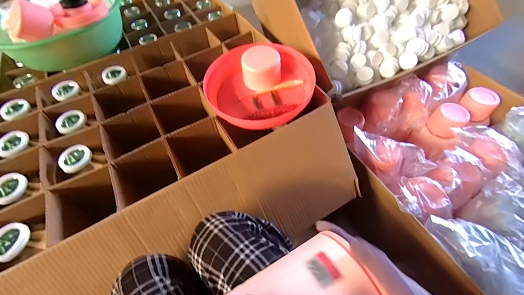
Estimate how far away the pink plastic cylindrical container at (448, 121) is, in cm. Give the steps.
Edge pixels: (432, 134), (462, 106)
Real span: about 11.9 cm
Span in pixels = sqrt((462 - 432)^2 + (134 - 106)^2) = 41 px
Focal length: about 250 px
Depth = focal length * real span / span in pixels = 250 * 11.9 / 41 = 72.6 cm
